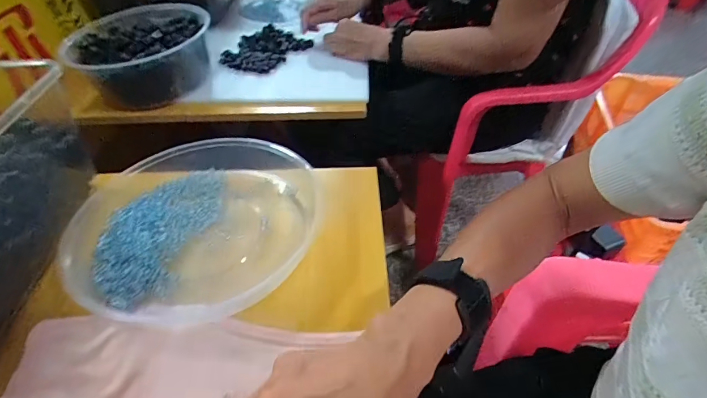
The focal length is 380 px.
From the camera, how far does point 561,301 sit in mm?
392

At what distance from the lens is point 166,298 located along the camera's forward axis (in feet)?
1.102

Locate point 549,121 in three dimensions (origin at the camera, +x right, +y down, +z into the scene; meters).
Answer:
(0.388, -0.153, 0.758)

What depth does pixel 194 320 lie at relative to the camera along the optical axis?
0.326 m

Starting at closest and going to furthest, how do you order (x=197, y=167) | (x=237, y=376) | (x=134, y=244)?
(x=237, y=376) < (x=134, y=244) < (x=197, y=167)

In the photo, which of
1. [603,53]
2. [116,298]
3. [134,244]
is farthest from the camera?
[603,53]

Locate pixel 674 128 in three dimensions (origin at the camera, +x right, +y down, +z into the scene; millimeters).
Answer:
(194, -43, 231)

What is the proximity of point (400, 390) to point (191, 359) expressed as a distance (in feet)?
0.573

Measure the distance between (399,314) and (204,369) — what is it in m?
0.161

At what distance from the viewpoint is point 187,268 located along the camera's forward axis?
0.359 m

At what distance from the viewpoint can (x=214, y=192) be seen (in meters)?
0.435

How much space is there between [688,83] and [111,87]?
692mm

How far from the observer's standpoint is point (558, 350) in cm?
45.9

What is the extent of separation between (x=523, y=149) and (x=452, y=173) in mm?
154

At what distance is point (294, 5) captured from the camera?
94.0cm

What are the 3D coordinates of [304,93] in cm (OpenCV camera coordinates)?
(-9.4, -20.2, 73.2)

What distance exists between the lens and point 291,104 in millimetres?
654

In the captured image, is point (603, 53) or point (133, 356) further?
point (603, 53)

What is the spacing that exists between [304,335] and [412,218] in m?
0.688

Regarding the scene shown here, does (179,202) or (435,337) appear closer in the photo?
(435,337)

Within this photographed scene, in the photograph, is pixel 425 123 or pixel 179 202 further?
pixel 425 123

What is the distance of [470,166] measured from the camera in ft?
2.569

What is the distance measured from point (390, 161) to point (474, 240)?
1.724 ft
